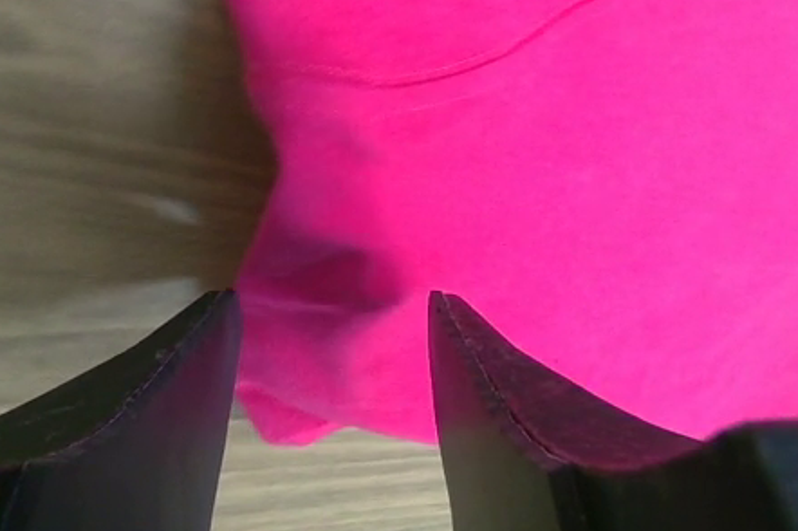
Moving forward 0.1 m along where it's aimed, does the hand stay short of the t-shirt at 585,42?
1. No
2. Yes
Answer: 1.
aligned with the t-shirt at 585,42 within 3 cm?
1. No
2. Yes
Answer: 1.
